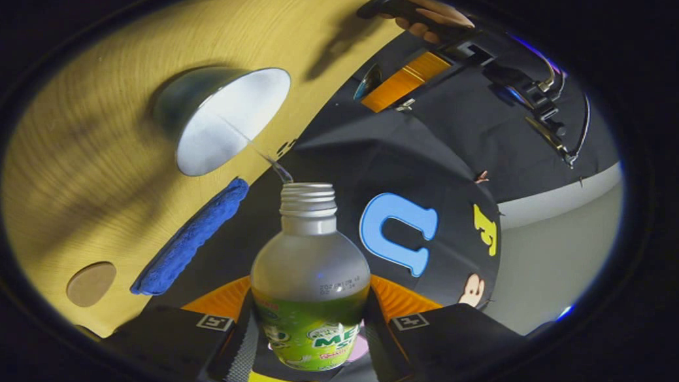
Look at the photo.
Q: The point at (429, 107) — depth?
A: 65.0 cm
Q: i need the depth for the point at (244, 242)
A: 51.1 cm
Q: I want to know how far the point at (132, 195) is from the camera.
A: 10.1 cm
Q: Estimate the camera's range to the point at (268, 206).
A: 57.2 cm
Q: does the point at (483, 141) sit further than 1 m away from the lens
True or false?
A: false
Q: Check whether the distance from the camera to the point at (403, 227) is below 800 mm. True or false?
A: true
